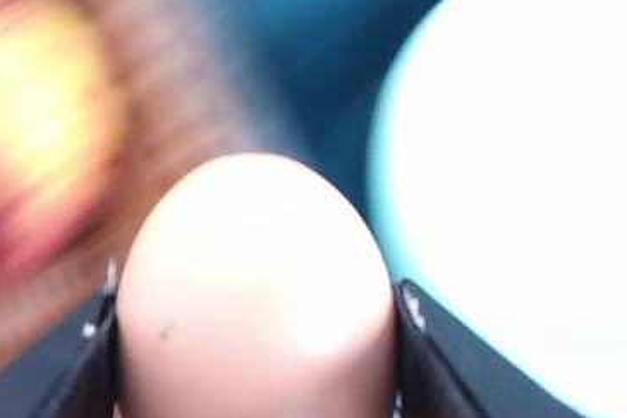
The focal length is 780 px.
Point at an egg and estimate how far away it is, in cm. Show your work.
Location: (255, 310)
Endpoints: (119, 343), (394, 343)
Size in the image = 394 - 119 = 275 px
True size ≈ 3.9 cm
Depth = focal length * true size / size in the image = 780 * 3.9 / 275 = 11.1 cm
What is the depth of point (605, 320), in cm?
25.1
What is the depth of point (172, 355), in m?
0.104
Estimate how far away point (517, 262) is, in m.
0.256
